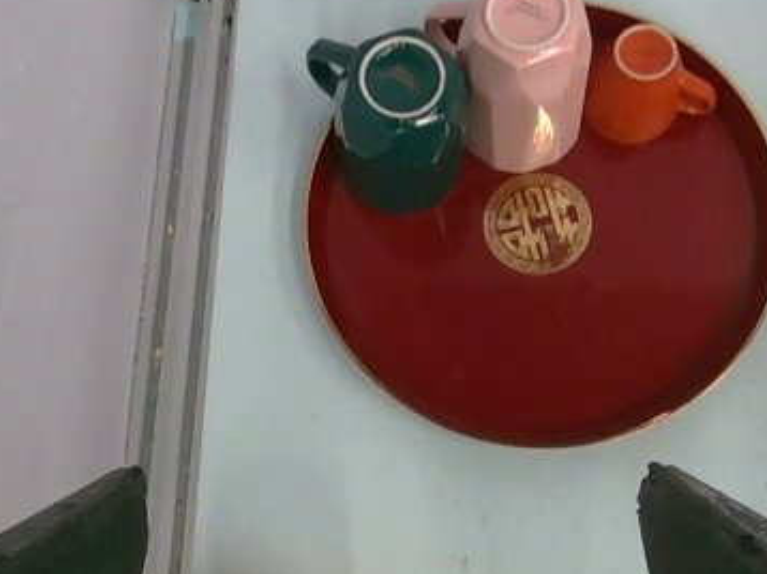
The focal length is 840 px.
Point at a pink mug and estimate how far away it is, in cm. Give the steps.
Location: (528, 35)
Edge pixels: (472, 90), (589, 49)
Size in pixels = √((589 − 472)² + (90 − 49)²) = 124 px
Physical size ≈ 6.9 cm
Distance from the camera = focal length × physical size / size in pixels = 840 × 6.9 / 124 = 46.7 cm
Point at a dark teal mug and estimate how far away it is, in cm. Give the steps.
Location: (399, 88)
Edge pixels: (338, 134), (469, 93)
Size in pixels = √((469 − 338)² + (134 − 93)²) = 137 px
Physical size ≈ 7.7 cm
Distance from the camera = focal length × physical size / size in pixels = 840 × 7.7 / 137 = 47.2 cm
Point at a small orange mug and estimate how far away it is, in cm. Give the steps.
Location: (641, 84)
Edge pixels: (594, 130), (681, 60)
Size in pixels = √((681 − 594)² + (130 − 60)²) = 112 px
Physical size ≈ 6.8 cm
Distance from the camera = focal length × physical size / size in pixels = 840 × 6.8 / 112 = 51.0 cm
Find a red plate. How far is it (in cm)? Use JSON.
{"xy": [551, 309], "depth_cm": 53.9}
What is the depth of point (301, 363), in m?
0.55
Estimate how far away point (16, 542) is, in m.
0.11
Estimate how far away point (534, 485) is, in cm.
52.1
